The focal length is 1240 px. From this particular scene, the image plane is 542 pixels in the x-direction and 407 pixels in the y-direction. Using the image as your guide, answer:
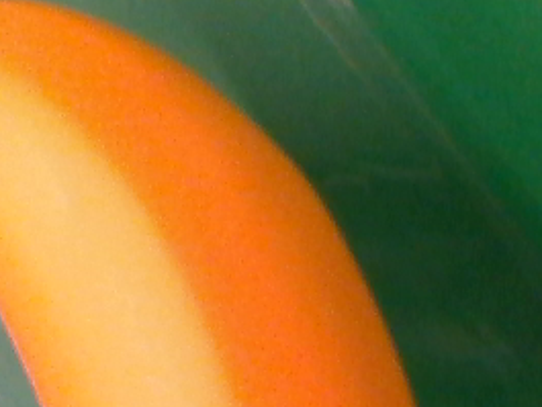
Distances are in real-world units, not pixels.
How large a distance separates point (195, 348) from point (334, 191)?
0.263 feet

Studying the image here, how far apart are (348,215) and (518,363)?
34 millimetres

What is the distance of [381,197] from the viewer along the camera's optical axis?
0.622 feet

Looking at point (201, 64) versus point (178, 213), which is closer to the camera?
point (178, 213)

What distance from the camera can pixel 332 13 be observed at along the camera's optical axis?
0.190 metres

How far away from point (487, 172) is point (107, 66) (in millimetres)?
77

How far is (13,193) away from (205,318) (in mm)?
23

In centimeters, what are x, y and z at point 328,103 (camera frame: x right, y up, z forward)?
(0.9, 1.5, 19.0)

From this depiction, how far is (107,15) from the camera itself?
19.2 cm

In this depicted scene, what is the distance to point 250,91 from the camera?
0.191 metres

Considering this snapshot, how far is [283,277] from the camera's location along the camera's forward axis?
0.120m

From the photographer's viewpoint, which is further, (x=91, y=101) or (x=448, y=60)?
(x=448, y=60)

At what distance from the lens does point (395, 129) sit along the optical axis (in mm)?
189

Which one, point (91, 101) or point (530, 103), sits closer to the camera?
point (91, 101)

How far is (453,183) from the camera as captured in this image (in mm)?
189

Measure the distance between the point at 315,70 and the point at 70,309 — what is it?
0.082m

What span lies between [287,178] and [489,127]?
62mm

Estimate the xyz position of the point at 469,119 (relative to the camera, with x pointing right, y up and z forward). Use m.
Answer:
(0.030, 0.012, 0.186)

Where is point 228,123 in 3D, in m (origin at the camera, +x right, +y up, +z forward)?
(-0.004, 0.008, 0.129)

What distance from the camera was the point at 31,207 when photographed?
0.396 ft

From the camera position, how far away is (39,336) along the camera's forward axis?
12.1 cm
